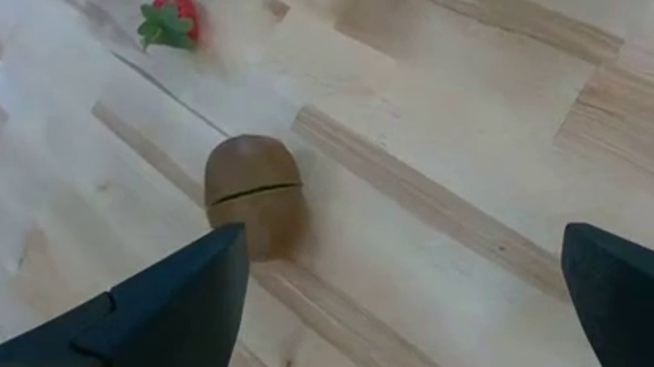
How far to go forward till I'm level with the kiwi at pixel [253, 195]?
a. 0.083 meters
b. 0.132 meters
b.
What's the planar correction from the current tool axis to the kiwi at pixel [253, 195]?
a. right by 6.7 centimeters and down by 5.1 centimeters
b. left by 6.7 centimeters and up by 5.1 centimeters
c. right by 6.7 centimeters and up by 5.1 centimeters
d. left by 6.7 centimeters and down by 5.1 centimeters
d.
